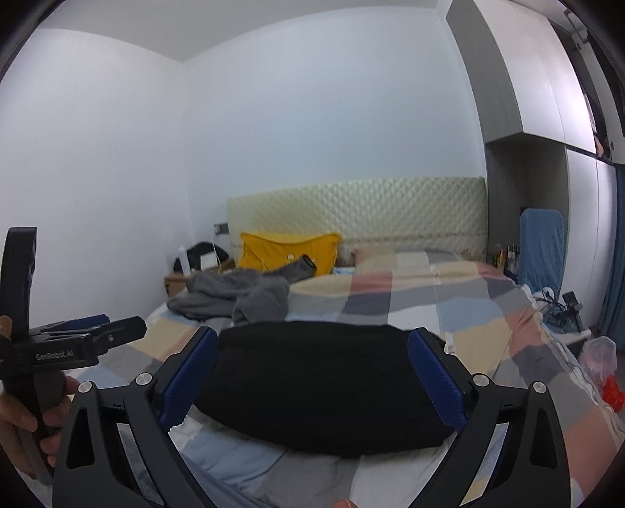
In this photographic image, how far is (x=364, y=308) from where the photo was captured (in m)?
0.88

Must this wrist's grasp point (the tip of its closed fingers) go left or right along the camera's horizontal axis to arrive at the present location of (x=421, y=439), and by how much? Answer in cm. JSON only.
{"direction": "right", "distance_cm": 19.1}

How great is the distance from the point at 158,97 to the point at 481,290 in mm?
2446

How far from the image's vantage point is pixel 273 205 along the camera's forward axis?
1513 millimetres

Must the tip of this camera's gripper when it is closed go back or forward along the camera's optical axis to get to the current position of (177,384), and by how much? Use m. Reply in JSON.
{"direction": "back", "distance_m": 0.058}

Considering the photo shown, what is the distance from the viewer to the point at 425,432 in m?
0.29

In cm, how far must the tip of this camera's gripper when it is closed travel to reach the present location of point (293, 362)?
32.1

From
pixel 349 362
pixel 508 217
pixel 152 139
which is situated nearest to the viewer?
pixel 349 362

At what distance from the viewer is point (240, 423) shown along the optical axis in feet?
1.15

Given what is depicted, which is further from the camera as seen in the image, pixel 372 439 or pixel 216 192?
pixel 216 192

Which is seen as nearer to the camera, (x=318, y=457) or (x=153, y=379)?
(x=153, y=379)

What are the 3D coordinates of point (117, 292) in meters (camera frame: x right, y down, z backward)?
(-1.222, 0.204, -1.149)

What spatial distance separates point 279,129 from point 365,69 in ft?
2.40

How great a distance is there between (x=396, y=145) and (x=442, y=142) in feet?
1.03

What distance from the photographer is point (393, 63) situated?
112.1 cm

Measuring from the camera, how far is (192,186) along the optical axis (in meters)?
1.74

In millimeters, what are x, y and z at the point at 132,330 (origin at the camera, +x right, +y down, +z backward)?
(-138, 54, -143)

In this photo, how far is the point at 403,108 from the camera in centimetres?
121.1

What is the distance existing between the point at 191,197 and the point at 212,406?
71.26 inches

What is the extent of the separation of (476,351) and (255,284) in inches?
37.24

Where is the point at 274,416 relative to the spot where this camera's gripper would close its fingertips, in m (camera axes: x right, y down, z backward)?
(-0.062, 0.225, -0.211)

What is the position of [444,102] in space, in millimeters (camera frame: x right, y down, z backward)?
(865, -1021, -1117)

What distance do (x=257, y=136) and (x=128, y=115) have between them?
101.0cm

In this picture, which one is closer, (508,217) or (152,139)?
(508,217)

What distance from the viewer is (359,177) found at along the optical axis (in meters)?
1.40

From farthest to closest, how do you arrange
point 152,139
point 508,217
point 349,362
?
point 152,139, point 508,217, point 349,362

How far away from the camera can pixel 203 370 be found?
0.10 metres
